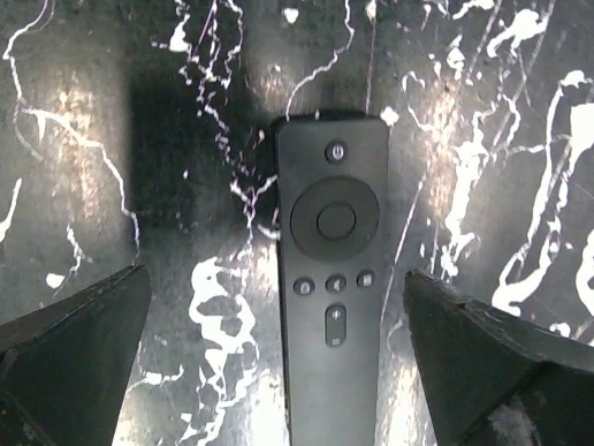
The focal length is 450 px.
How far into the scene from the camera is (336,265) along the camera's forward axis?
16.7 cm

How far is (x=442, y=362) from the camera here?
0.377 feet

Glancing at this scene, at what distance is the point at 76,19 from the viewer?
13.4 centimetres

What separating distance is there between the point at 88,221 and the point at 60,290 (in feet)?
0.100

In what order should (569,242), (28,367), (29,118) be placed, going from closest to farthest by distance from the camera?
(28,367), (29,118), (569,242)

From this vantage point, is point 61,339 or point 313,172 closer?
point 61,339

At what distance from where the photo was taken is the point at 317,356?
0.180 metres

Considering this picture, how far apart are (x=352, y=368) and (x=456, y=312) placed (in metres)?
0.089

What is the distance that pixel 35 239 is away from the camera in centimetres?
15.6

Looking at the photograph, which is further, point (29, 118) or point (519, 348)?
point (29, 118)

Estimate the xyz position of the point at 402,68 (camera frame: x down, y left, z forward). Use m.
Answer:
(-0.054, -0.037, 0.157)

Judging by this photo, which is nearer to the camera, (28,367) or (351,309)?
(28,367)

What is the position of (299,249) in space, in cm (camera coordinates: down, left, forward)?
(0.9, -0.1, 16.2)

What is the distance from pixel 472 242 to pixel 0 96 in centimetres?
18.1

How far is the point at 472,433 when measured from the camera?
9.8 centimetres

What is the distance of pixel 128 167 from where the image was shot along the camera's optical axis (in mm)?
153

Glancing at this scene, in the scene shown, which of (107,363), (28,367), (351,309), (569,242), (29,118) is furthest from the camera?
(569,242)

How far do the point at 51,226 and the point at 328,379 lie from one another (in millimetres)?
122

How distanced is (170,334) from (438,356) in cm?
10.7

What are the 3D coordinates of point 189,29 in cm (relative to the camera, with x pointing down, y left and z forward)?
(-6.1, 3.4, 14.0)

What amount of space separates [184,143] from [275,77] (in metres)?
0.038

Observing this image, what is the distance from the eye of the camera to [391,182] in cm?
17.2

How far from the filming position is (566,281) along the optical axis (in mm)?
204
